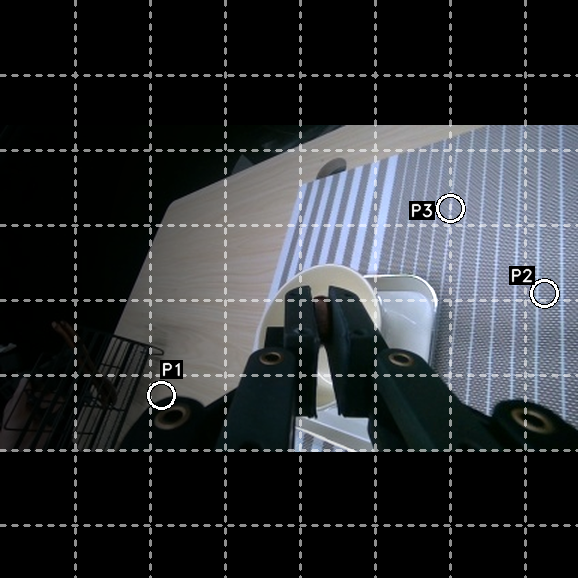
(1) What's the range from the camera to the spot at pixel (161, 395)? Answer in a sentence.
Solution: The estimated depth of the spot at pixel (161, 395) from the camera is 47.2 centimetres.
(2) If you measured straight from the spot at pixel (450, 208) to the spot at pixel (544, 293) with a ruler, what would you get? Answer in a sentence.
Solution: Measured in 3D, the distance from the spot at pixel (450, 208) to the spot at pixel (544, 293) is 10.9 centimetres.
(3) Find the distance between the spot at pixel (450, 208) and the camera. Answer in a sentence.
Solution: The z-distance from the camera to the spot at pixel (450, 208) is 27.8 centimetres.
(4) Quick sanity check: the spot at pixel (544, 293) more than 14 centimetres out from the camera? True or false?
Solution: true
